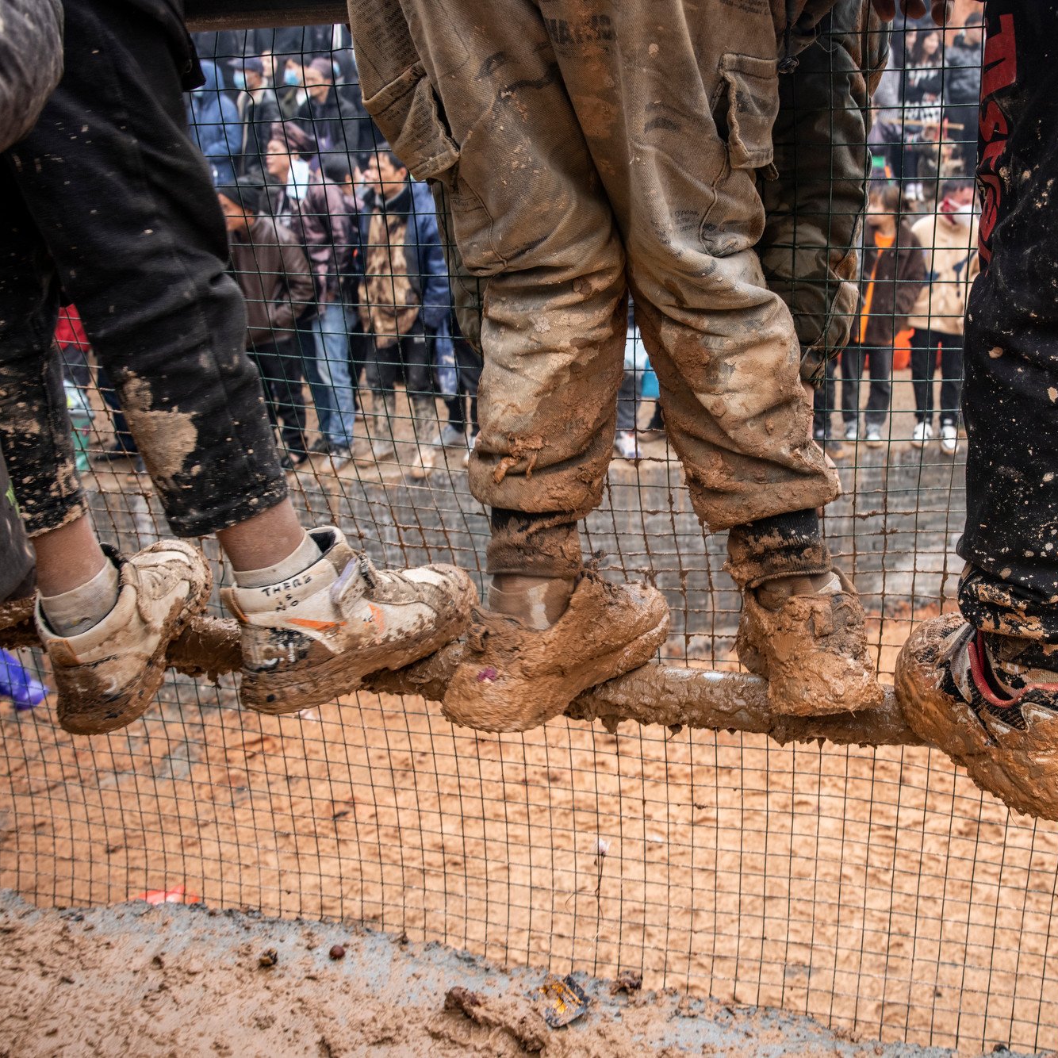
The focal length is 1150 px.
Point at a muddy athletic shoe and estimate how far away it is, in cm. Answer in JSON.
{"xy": [343, 623], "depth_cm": 123.4}
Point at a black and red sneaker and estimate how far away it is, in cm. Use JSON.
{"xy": [1009, 723], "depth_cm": 112.7}
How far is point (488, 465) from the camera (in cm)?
116.3
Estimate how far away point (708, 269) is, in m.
1.071
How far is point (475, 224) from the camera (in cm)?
110.6
